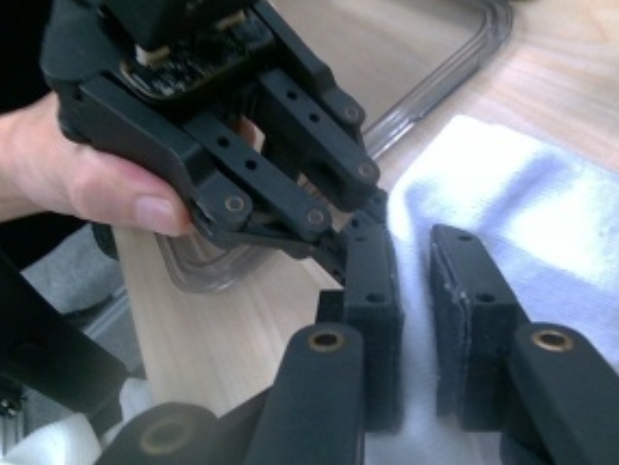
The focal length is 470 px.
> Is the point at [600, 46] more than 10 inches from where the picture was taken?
No
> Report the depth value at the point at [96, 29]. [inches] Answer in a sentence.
The camera is 5.3 inches from the point at [96, 29].
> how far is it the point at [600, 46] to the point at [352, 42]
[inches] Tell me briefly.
About 5.4 inches, straight-line.
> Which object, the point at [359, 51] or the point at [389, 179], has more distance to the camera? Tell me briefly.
Probably the point at [359, 51].
